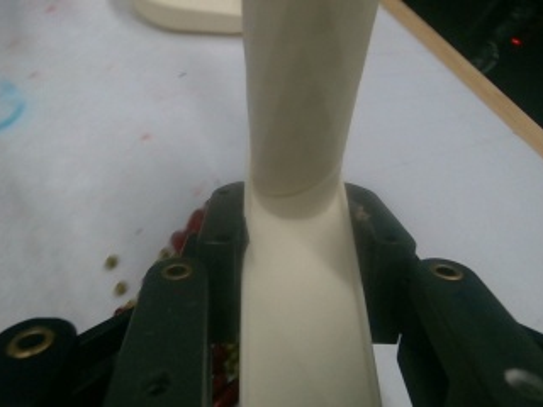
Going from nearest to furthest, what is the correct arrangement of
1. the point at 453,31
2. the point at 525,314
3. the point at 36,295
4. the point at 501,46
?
the point at 36,295 < the point at 525,314 < the point at 453,31 < the point at 501,46

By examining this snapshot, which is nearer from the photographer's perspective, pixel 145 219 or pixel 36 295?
pixel 36 295

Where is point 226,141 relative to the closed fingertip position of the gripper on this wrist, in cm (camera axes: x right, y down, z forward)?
(-3.2, -4.3, 10.2)

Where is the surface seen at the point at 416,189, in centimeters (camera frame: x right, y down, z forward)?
(9.5, -0.9, 24.4)

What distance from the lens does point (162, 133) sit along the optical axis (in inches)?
8.00

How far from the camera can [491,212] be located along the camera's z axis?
25.5cm

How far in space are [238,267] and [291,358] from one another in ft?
0.071

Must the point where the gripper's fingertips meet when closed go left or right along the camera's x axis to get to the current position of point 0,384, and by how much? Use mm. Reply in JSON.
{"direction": "left", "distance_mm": 43}

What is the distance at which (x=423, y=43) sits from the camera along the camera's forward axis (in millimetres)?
421

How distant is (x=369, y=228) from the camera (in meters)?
0.085

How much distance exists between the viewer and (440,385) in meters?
0.062

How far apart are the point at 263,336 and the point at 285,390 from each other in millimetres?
11

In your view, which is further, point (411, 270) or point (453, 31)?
point (453, 31)

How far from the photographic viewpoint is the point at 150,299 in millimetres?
64

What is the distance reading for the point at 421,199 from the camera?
0.240 m

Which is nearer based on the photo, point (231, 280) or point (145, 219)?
point (231, 280)

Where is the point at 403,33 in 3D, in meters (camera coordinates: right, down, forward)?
(0.138, -0.180, 0.390)

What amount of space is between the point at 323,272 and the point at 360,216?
1.8 cm

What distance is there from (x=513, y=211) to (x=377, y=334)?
234 millimetres

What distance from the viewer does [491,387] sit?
0.048m

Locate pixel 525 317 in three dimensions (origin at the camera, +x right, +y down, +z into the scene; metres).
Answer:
(0.141, 0.064, 0.208)

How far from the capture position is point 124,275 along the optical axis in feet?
0.493

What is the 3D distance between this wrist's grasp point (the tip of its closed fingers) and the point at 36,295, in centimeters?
10.1

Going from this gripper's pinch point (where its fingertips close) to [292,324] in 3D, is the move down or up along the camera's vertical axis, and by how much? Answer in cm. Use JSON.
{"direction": "down", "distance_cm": 1.8}

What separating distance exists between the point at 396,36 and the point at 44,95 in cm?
33.1

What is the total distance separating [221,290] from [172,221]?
0.101m

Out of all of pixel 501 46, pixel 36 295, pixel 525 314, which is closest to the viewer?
pixel 36 295
